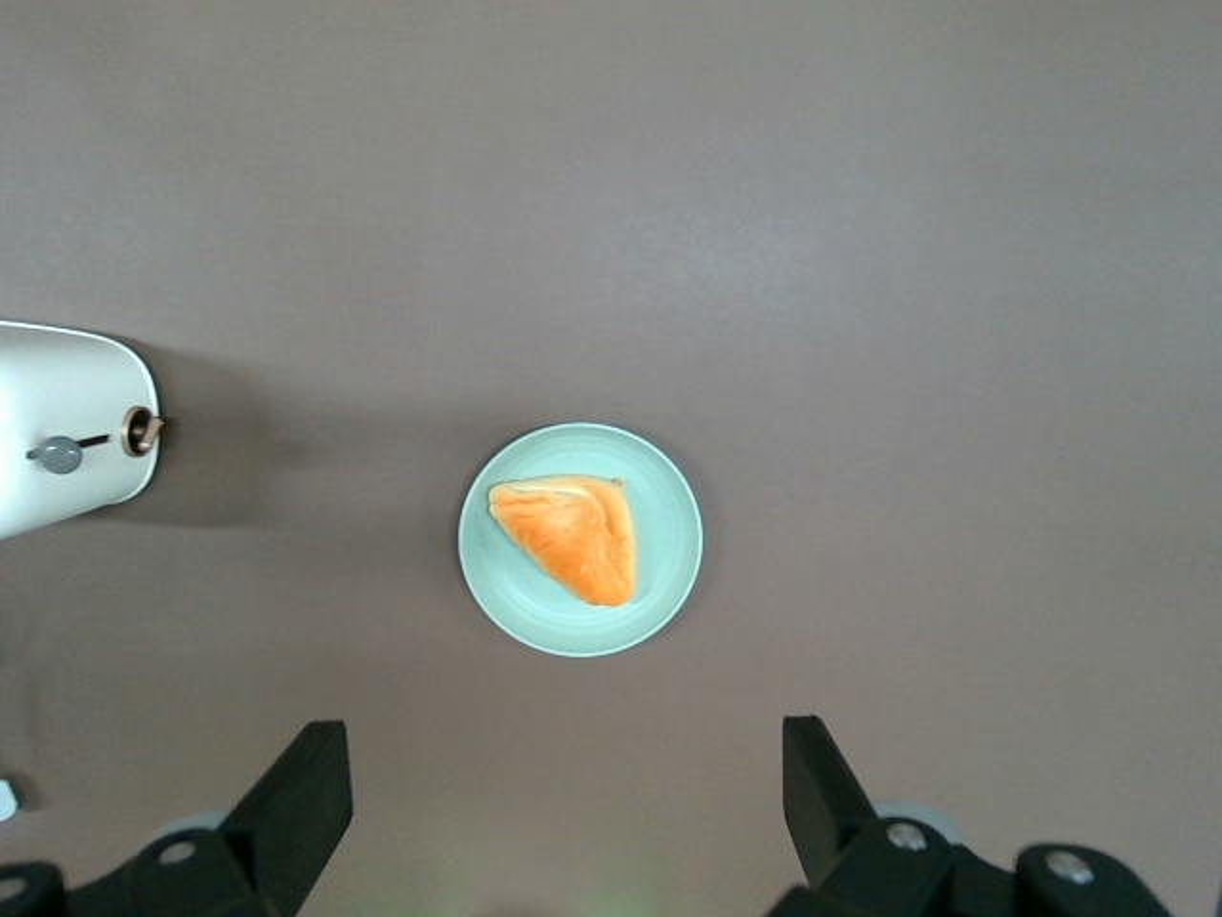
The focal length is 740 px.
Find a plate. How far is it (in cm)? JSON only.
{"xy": [667, 574], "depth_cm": 62.1}
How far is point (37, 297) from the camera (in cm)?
57.5
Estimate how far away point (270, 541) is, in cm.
61.6
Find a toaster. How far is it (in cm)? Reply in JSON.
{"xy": [67, 394], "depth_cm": 48.8}
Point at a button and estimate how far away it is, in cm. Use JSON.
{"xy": [56, 451], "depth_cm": 45.4}
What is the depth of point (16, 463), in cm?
44.7
